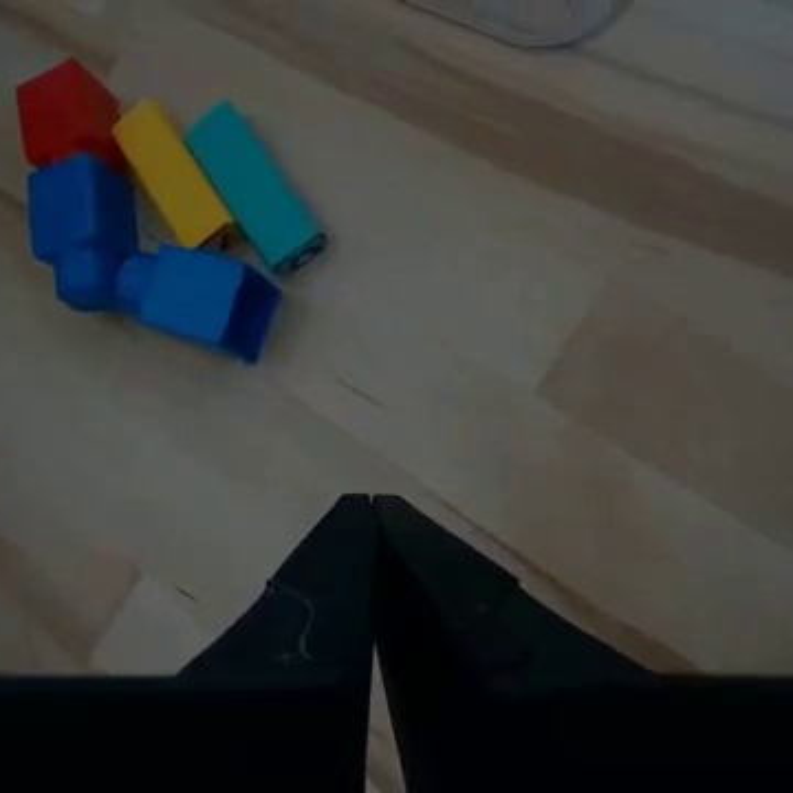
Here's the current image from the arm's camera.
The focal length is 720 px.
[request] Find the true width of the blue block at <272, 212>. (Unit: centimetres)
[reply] ~2.5 cm
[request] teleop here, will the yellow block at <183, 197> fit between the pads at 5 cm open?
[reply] Yes
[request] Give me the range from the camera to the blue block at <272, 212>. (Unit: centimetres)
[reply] ~27.3 cm
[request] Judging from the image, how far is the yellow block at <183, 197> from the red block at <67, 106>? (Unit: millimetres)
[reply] ~66 mm
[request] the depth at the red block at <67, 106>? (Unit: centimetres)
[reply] ~29.6 cm
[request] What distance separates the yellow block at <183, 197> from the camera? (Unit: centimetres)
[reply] ~28.6 cm
